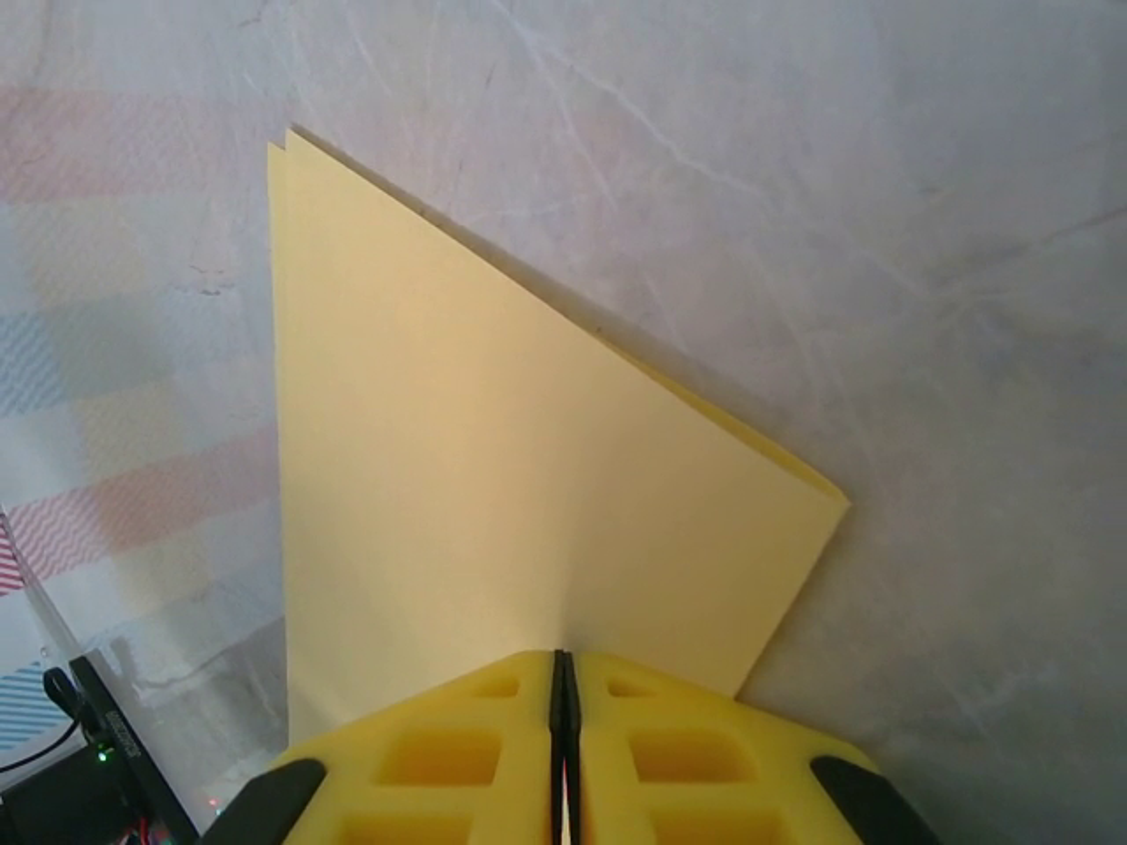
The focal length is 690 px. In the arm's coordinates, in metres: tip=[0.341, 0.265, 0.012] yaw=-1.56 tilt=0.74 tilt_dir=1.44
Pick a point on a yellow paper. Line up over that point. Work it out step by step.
Yellow paper: pixel (502, 488)
Where the gripper would land: (574, 679)
Offset right in the picture ≈ -0.011 m
Offset up in the picture ≈ 0.025 m
Picture right, in the arm's axes = (cos(yaw), sin(yaw)) = (cos(-1.56), sin(-1.56)) = (0.011, -1.000)
Picture up, in the arm's axes = (-sin(yaw), cos(yaw)) = (1.000, 0.011)
Move = offset right × picture right + offset up × picture up = -0.011 × (0.011, -1.000) + 0.025 × (1.000, 0.011) = (0.025, 0.011) m
New position = tip + move = (0.341, 0.265) + (0.025, 0.011) = (0.366, 0.276) m
Distance to move = √(0.025² + 0.011²) = 0.027 m
Lined up to begin with (within 0.02 m)? 0.027 ≥ 0.02, so no
